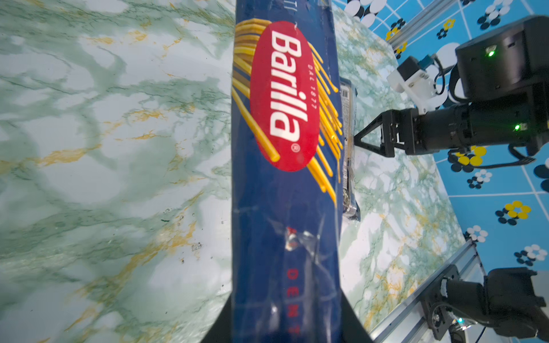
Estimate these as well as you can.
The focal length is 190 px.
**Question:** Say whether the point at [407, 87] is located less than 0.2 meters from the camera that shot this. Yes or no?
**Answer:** No

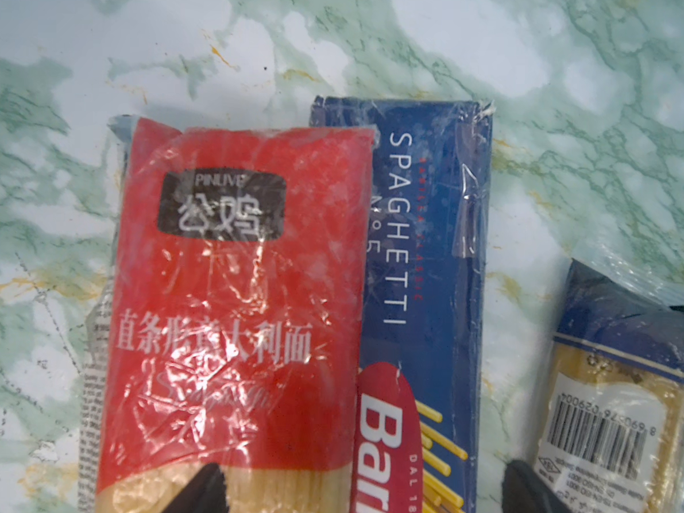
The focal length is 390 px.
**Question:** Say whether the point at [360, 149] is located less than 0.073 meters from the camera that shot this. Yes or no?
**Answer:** No

